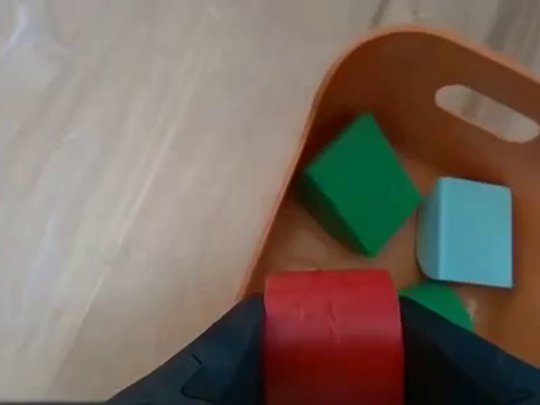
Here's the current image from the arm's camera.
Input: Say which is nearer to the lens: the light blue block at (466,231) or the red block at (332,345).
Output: red block
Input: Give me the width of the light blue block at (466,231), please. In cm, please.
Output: 3.3
